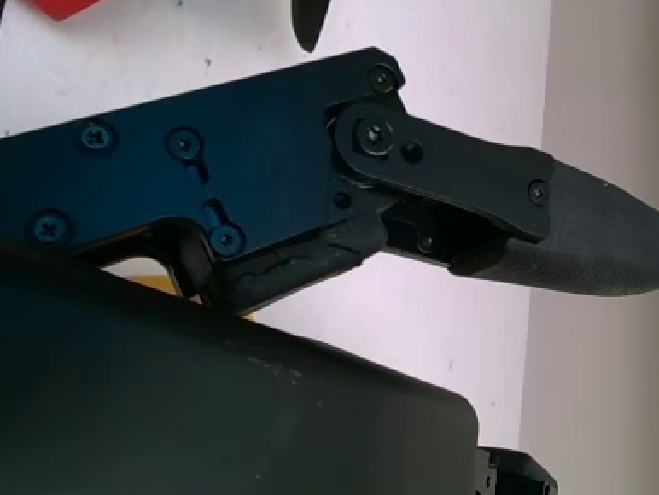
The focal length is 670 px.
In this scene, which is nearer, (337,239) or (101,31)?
(337,239)

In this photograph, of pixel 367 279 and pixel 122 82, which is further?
pixel 367 279

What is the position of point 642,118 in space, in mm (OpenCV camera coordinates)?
(447, -184, 906)

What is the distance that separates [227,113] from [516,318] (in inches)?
23.38

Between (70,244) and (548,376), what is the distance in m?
0.844

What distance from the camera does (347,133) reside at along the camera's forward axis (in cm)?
8.9

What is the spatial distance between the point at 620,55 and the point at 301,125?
0.981 metres

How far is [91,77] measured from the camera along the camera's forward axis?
23.7 centimetres

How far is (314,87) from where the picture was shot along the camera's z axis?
0.298ft

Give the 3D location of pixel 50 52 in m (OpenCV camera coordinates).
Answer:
(-0.087, -0.062, 0.224)

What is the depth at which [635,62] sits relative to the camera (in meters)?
0.929

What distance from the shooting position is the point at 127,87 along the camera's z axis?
249mm

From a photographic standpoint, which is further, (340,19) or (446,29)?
(446,29)

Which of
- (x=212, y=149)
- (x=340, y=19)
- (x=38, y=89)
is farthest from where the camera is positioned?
(x=340, y=19)

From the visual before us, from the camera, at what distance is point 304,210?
0.285ft

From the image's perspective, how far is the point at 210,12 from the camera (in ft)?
0.936

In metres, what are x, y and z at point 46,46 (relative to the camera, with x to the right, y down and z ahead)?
(-0.088, -0.063, 0.223)

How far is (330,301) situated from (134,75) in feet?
0.516

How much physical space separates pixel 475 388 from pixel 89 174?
1.632 feet

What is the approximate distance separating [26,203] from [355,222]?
39mm

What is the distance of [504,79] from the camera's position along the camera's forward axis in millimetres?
634

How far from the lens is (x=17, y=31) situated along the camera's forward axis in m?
0.214

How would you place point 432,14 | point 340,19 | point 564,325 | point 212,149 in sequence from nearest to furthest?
point 212,149 < point 340,19 < point 432,14 < point 564,325
